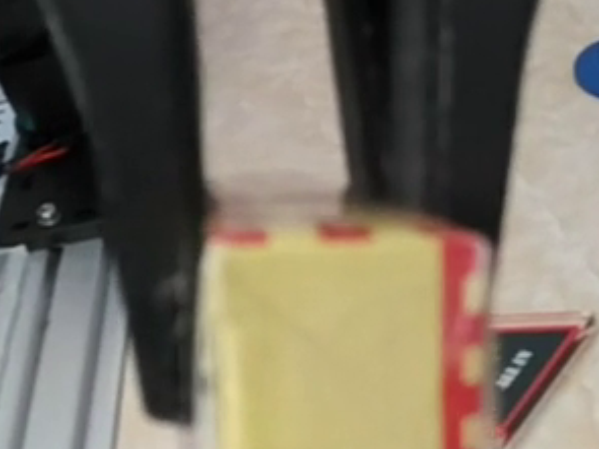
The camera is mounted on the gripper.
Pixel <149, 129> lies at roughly 8.4 centimeters from the camera.
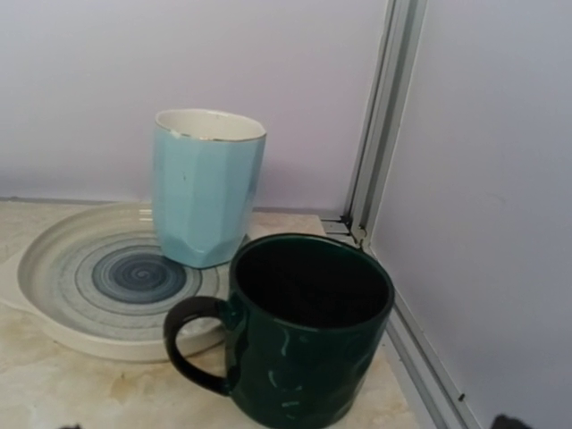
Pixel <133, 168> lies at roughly 47.9 centimeters from the camera.
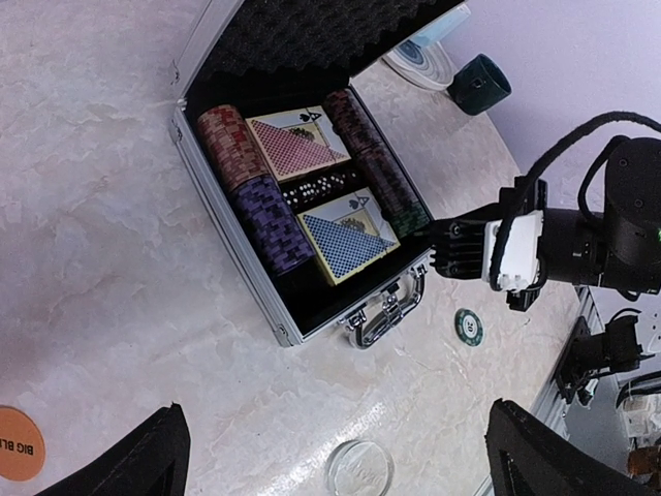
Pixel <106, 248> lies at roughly 22.4 centimeters from the camera.
